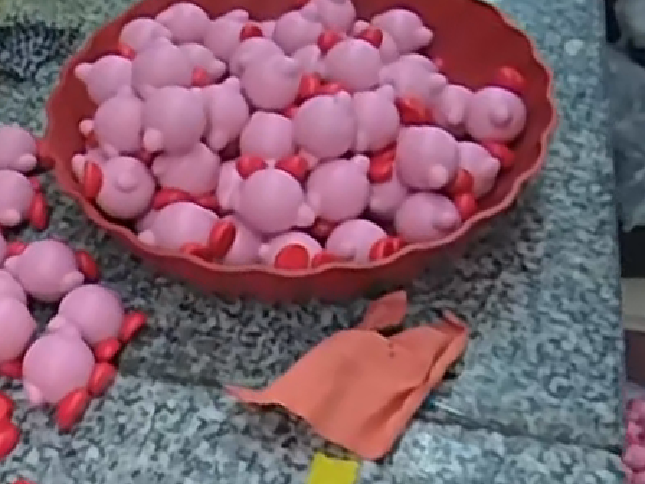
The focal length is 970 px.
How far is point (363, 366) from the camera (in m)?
0.380
